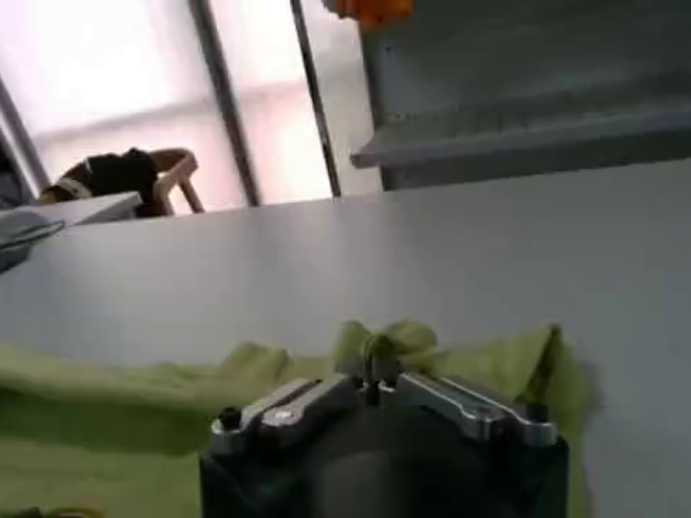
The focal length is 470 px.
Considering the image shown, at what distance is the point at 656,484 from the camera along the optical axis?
0.587 feet

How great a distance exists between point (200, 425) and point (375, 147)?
1.036m

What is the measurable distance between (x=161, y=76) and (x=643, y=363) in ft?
7.013

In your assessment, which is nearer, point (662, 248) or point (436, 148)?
point (662, 248)

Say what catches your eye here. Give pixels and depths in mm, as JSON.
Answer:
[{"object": "shirt", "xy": [30, 424], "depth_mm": 290}]

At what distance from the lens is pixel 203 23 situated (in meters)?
1.786

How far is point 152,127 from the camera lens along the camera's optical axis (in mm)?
2114

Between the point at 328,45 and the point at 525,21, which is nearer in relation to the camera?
the point at 525,21

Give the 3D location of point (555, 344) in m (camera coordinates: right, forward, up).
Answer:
(0.118, 0.258, -0.048)

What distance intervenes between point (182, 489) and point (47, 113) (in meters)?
2.594

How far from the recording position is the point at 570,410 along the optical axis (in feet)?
0.719

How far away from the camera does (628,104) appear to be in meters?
1.037

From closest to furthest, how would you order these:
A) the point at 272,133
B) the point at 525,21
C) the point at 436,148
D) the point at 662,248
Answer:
the point at 662,248 < the point at 436,148 < the point at 525,21 < the point at 272,133

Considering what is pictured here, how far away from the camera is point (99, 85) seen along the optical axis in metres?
2.107

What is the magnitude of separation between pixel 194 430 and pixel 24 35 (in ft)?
8.372

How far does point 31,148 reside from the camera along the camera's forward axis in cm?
242.4

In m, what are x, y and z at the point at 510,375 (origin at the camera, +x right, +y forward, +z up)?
(0.089, 0.247, -0.062)

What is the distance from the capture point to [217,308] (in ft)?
1.350
